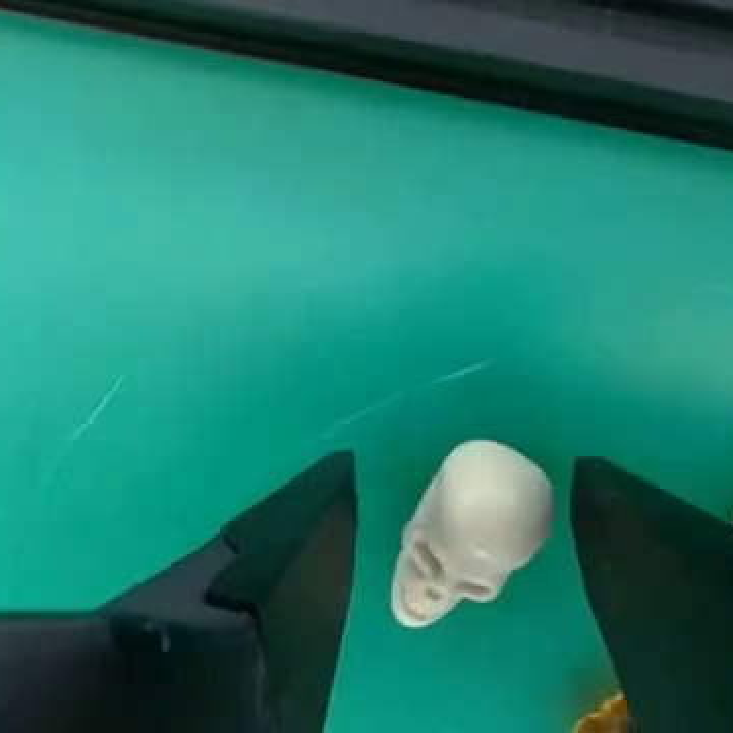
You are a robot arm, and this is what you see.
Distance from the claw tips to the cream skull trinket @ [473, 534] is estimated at 8 millimetres.
